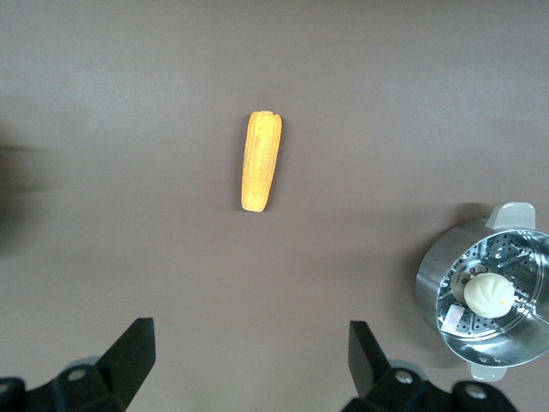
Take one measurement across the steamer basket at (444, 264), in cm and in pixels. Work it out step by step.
Actual span ≈ 25.1 cm
Edges: (459, 226), (531, 360)
Span in pixels = √((531 - 459)² + (360 - 226)²) = 152 px
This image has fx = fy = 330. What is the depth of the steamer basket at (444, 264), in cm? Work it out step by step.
Depth = focal length · actual span / span in pixels = 330 · 25.1 / 152 = 54.5 cm
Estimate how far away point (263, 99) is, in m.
0.524
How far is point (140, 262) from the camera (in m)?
0.569
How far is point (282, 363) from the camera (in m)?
0.619
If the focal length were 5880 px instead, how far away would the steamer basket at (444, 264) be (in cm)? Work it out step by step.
Depth = focal length · actual span / span in pixels = 5880 · 25.1 / 152 = 971.0 cm
